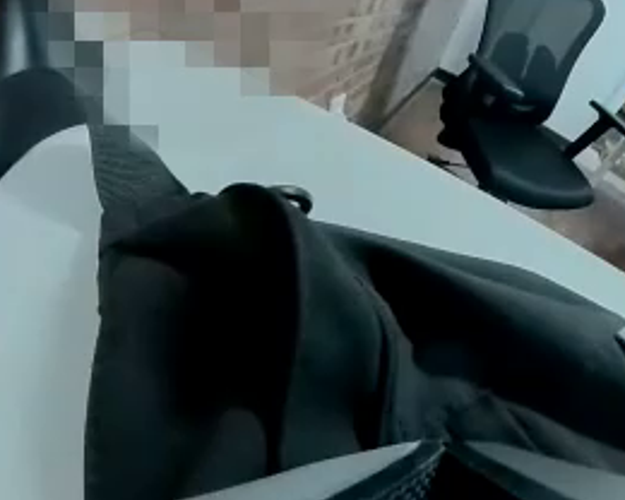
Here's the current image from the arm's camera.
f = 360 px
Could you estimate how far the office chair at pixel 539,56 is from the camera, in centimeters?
Its depth is about 107 cm.

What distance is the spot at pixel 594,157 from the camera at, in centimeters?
Close to 220 cm.

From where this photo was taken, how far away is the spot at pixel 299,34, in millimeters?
Estimated at 663 mm.

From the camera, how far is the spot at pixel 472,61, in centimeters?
The depth is 88 cm.

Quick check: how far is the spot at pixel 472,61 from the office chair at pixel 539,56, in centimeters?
Close to 46 cm.

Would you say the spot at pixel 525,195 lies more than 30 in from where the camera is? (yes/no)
yes

